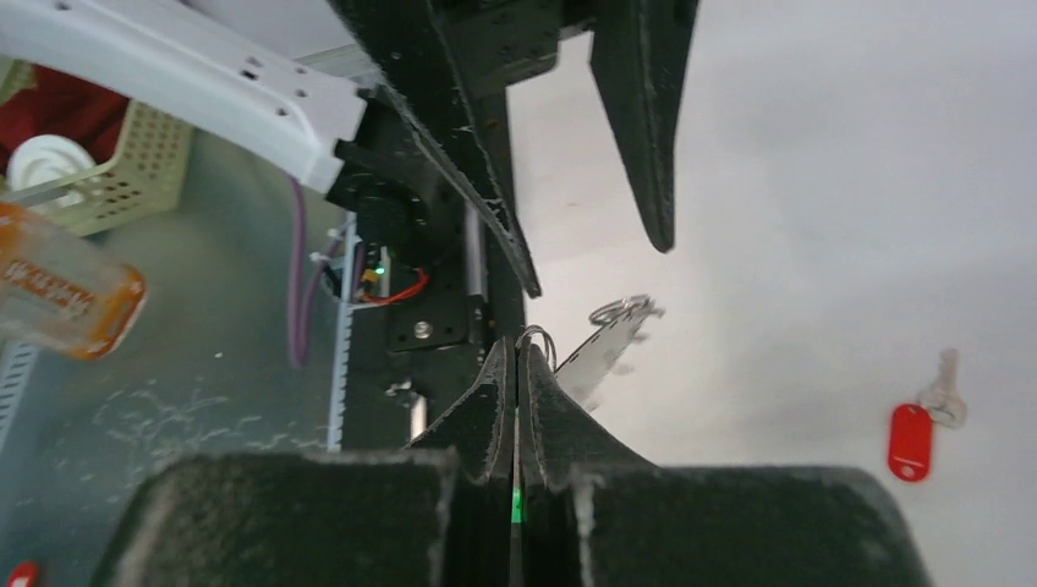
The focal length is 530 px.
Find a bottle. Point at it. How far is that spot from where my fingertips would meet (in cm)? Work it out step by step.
Where the fingertips would meet: at (517, 353), depth: about 14.9 cm
Bottle: at (73, 294), depth: about 44.9 cm
Forward = object depth - fingertip depth = 44.9 - 14.9 = 30.0 cm
Right of the fingertips: about -38.5 cm
Down from the fingertips: about -1.7 cm
Straight-line distance = sqrt(forward^2 + right^2 + down^2) = sqrt(30.0^2 + (-38.5)^2 + (-1.7)^2) = 48.8 cm
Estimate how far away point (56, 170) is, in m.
0.554
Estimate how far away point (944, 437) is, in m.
0.327
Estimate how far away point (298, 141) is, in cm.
32.7
